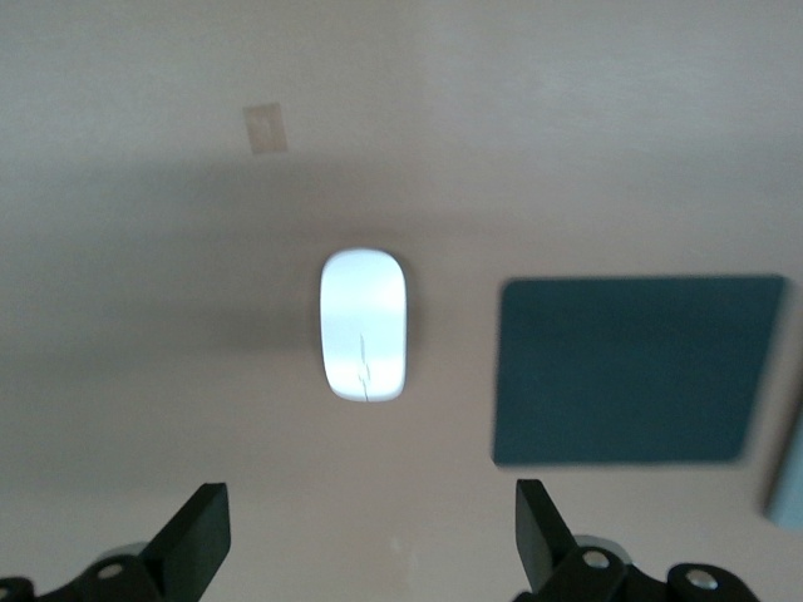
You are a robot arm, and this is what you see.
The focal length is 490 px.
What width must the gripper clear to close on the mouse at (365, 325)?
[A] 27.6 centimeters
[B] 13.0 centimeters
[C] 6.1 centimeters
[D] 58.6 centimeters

[C] 6.1 centimeters

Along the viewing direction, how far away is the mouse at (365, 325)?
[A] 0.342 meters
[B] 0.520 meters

[A] 0.342 meters

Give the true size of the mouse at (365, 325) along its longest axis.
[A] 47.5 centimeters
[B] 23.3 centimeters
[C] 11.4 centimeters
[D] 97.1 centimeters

[C] 11.4 centimeters

